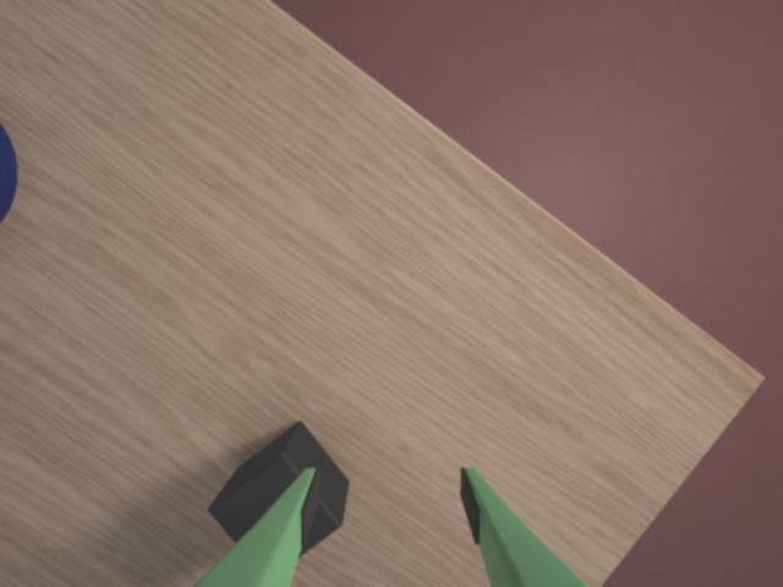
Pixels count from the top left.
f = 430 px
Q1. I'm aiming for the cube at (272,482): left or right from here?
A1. Left.

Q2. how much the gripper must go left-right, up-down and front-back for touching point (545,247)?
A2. Right by 0.088 meters, then up by 0.091 meters, then forward by 0.089 meters.

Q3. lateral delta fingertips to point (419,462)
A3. Right by 0.017 meters.

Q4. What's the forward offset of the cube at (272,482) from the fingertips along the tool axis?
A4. 0.040 meters.

